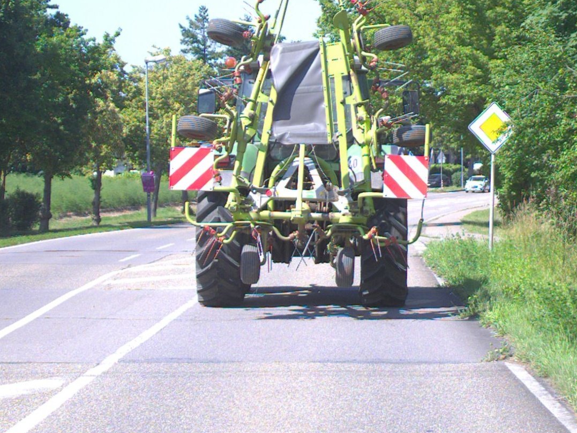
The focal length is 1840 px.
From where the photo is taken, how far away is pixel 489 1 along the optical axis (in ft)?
194

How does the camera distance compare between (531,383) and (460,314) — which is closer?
(531,383)

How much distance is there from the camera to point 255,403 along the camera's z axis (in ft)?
38.4

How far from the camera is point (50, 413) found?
11.2m

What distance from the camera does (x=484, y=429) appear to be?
34.7 ft

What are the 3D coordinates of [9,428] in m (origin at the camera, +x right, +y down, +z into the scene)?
(-1.62, 1.22, 10.70)

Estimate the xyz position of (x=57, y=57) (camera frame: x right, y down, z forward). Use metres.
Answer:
(-7.52, -5.16, 59.84)

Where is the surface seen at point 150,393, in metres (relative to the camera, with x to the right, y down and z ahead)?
(-0.95, 1.20, 12.61)

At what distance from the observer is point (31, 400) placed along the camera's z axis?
472 inches

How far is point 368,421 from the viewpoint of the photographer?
10.9 m

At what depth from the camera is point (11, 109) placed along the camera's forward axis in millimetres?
60331

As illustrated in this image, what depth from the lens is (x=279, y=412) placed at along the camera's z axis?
37.1ft

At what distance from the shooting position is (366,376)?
13193mm

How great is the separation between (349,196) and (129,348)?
3.60 metres

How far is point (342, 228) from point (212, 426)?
30.5 ft

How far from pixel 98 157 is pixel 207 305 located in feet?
188

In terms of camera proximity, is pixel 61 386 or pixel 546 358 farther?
pixel 546 358

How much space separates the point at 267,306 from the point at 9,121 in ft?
134

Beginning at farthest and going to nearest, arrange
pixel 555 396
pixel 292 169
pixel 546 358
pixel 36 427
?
pixel 292 169, pixel 546 358, pixel 555 396, pixel 36 427

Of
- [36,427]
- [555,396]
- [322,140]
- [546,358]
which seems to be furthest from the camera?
[322,140]

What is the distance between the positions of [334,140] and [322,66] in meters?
0.72

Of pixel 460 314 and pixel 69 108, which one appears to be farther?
pixel 69 108

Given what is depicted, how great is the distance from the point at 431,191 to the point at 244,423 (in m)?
6.79
